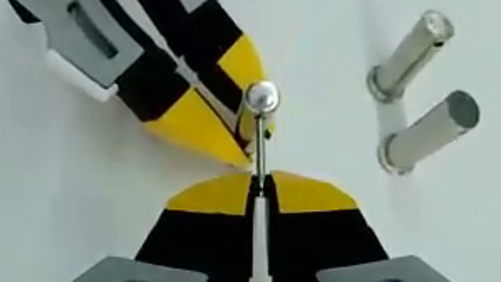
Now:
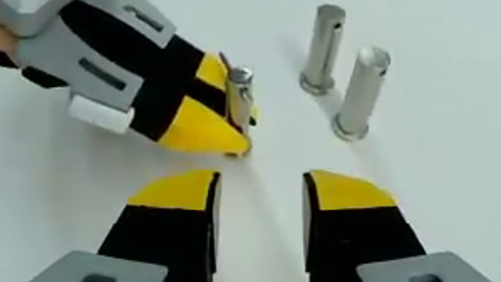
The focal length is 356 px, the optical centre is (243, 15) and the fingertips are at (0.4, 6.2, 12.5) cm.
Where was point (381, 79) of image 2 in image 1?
[458, 135]
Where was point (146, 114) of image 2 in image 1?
[137, 94]
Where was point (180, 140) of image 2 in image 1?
[174, 132]
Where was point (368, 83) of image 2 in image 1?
[443, 132]
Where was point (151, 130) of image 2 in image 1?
[143, 111]
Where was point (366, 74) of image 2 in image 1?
[446, 124]
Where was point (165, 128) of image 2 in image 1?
[158, 114]
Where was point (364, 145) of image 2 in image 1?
[402, 182]
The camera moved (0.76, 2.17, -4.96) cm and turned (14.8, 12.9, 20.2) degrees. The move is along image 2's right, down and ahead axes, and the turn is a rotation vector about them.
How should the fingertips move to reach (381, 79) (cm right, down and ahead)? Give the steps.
Match in image 1: (458, 135)
Lens distortion: large, but it has little effect on this depth
With the camera's turn undone = (458, 135) rotated by (-14.8, -12.9, -20.2) degrees = (417, 155)
Parallax in y = 155 - 79 = 76 px
Pixels from centre = 155 - 15 = 140 px
Depth = (focal length * move down - pixels from centre * move ahead) / parallax = (356 * 2.17 - 140 * (-4.96)) / 76 = (772.52 - (-694.4)) / 76 = 1466.92 / 76 = 19.3 cm
Right of the camera: about 8.0 cm
Down from the camera: about 3.7 cm
Offset = (right, down, depth) - fingertips = (8.0, 3.7, 19.3) - (0.4, 6.2, 12.5) = (7.6, -2.5, 6.8) cm
If I closed now, would that point be between the fingertips? no
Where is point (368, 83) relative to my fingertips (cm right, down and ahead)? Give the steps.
Match in image 1: (443, 132)
Lens distortion: large, but it has little effect on this depth
With the camera's turn undone = (443, 132) rotated by (-14.8, -12.9, -20.2) degrees = (404, 158)
Parallax in y = 158 - 83 = 75 px
Pixels from centre = 158 - 15 = 143 px
Depth = (focal length * move down - pixels from centre * move ahead) / parallax = (356 * 2.17 - 143 * (-4.96)) / 75 = (772.52 - (-709.28)) / 75 = 1481.8 / 75 = 19.8 cm
Right of the camera: about 7.3 cm
Down from the camera: about 4.0 cm
Offset = (right, down, depth) - fingertips = (7.3, 4.0, 19.8) - (0.4, 6.2, 12.5) = (6.9, -2.2, 7.3) cm
If I closed now, would that point be between the fingertips? no
